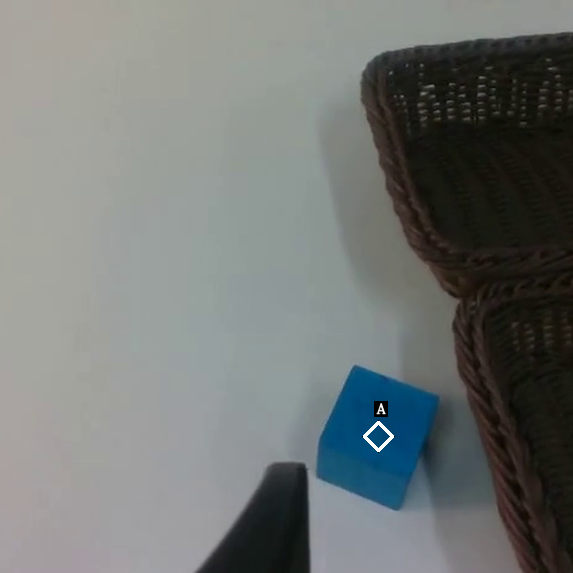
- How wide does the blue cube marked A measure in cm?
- 5.0 centimetres.
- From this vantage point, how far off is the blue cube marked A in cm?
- 37.9 centimetres.
